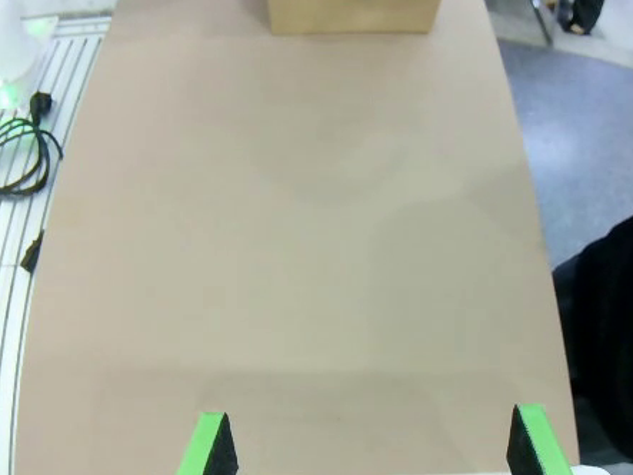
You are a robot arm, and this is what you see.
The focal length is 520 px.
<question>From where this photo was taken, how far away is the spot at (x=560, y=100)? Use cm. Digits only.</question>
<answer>198.1</answer>
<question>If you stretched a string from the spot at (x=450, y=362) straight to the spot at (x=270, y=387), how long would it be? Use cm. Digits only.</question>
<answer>18.7</answer>
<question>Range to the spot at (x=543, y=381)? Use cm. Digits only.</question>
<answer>51.5</answer>
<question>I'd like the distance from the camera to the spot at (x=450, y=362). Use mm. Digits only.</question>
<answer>520</answer>
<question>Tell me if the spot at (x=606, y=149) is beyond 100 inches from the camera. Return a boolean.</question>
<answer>False</answer>
